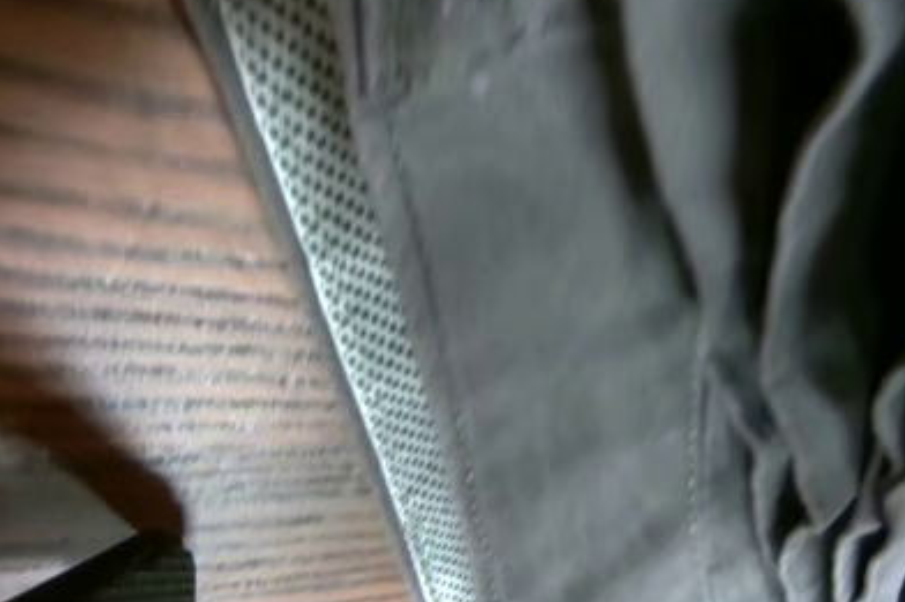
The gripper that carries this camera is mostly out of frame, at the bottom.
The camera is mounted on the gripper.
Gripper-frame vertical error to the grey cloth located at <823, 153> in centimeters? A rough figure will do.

5 centimeters up.

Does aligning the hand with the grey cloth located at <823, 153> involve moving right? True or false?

True.

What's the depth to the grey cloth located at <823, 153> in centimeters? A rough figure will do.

9 centimeters.

